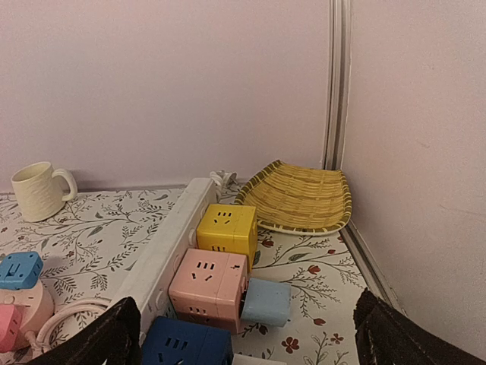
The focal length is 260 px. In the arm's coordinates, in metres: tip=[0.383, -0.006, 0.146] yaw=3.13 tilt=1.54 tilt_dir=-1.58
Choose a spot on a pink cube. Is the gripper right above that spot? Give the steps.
Pink cube: at (209, 285)
Spot straight below the gripper: below the image
Error right in the image ≈ -0.033 m
Error up in the image ≈ 0.085 m
Image right, in the arm's axes = (cos(yaw), sin(yaw)) = (cos(3.13), sin(3.13)) = (-1.000, 0.012)
Image up, in the arm's axes = (-sin(yaw), cos(yaw)) = (-0.012, -1.000)
Move = error right * image right + error up * image up = -0.033 * (-1.000, 0.012) + 0.085 * (-0.012, -1.000) = (0.032, -0.085) m
Goal = tip + move = (0.383, -0.006) + (0.032, -0.085) = (0.415, -0.091) m
Distance to move = sqrt(0.032^2 + (-0.085)^2) = 0.091 m
Lined up (within 0.02 m)? 0.091 >= 0.02, so no
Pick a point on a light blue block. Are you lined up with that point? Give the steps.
Light blue block: at (266, 302)
Spot straight below the gripper: below the image
Error right in the image ≈ 0.016 m
Error up in the image ≈ 0.083 m
Image right, in the arm's axes = (cos(yaw), sin(yaw)) = (cos(3.13), sin(3.13)) = (-1.000, 0.012)
Image up, in the arm's axes = (-sin(yaw), cos(yaw)) = (-0.012, -1.000)
Move = error right * image right + error up * image up = 0.016 * (-1.000, 0.012) + 0.083 * (-0.012, -1.000) = (-0.017, -0.083) m
Goal = tip + move = (0.383, -0.006) + (-0.017, -0.083) = (0.366, -0.089) m
Distance to move = sqrt((-0.017)^2 + (-0.083)^2) = 0.085 m
Lined up (within 0.02 m)? 0.085 >= 0.02, so no
